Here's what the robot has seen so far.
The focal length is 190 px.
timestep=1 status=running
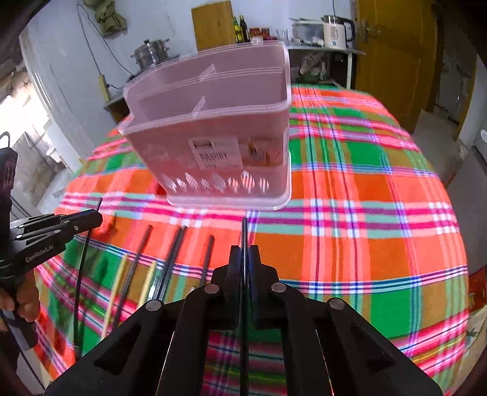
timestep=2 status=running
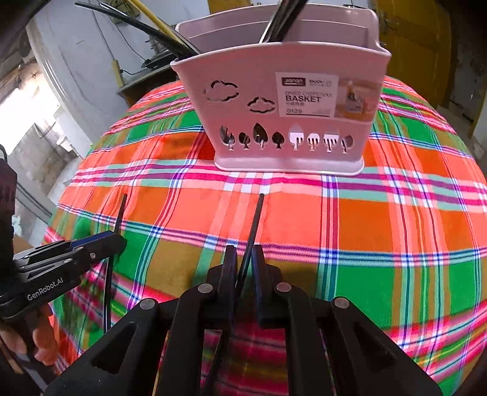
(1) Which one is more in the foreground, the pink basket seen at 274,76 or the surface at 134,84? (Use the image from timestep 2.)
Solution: pink basket seen at 274,76
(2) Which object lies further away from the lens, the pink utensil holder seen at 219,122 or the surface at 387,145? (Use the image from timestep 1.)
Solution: surface at 387,145
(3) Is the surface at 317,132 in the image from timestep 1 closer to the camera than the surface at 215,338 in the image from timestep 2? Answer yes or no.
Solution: no
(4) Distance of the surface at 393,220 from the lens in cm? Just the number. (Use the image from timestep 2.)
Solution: 10.9
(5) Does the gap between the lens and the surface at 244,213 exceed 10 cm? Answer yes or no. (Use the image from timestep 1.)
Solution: yes
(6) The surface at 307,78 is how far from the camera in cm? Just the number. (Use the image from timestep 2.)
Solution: 8.7
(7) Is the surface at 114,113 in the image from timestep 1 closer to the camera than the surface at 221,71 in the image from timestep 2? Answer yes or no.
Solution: no
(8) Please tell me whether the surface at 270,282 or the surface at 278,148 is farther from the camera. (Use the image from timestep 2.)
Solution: surface at 278,148
